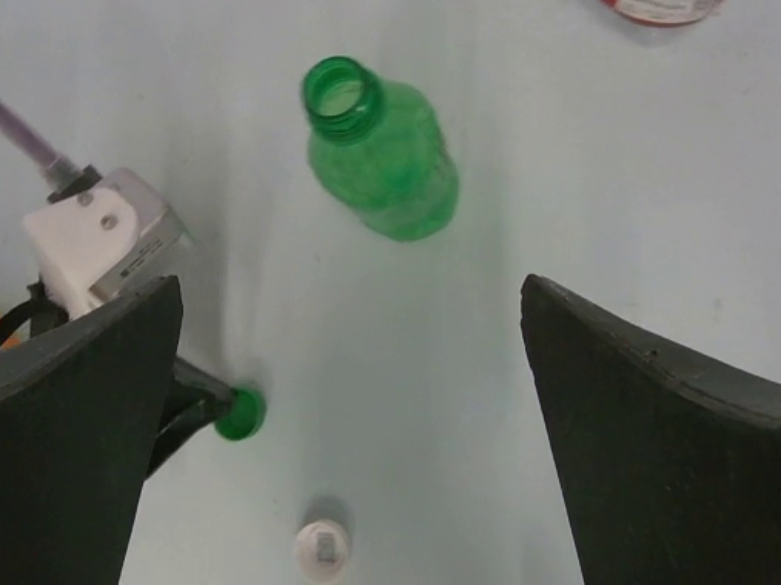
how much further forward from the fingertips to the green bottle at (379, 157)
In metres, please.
0.090
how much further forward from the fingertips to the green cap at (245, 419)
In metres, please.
0.051
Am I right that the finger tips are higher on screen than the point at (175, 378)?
Yep
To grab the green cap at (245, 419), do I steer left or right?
left
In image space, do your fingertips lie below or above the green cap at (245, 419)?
Above
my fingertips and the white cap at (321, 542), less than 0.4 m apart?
Yep
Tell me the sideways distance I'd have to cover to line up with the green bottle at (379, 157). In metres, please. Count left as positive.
-0.012
